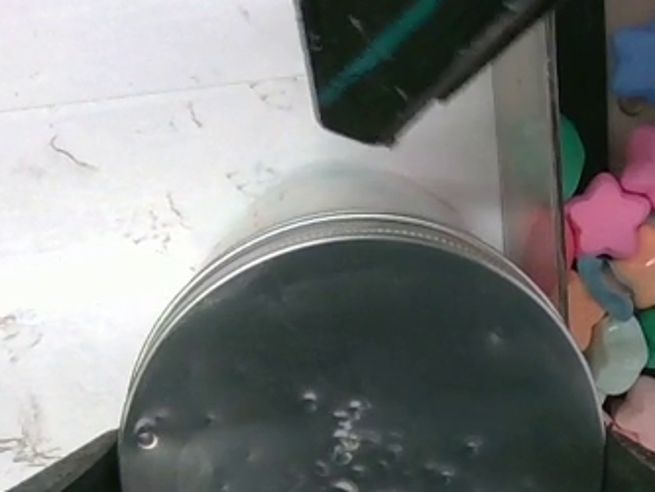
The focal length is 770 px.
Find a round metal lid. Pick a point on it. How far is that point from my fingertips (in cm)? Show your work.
Where the fingertips would meet: at (362, 450), depth: about 14.9 cm
Round metal lid: at (360, 447), depth: about 13.0 cm
Ahead = object depth - fingertip depth = 13.0 - 14.9 = -1.9 cm
Right of the fingertips: about 0.0 cm
Down from the fingertips: about -0.3 cm
Distance = sqrt(ahead^2 + right^2 + down^2) = sqrt((-1.9)^2 + 0.0^2 + (-0.3)^2) = 1.9 cm
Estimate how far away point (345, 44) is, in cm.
10.7
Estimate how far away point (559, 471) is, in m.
0.134
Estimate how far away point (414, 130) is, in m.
0.214
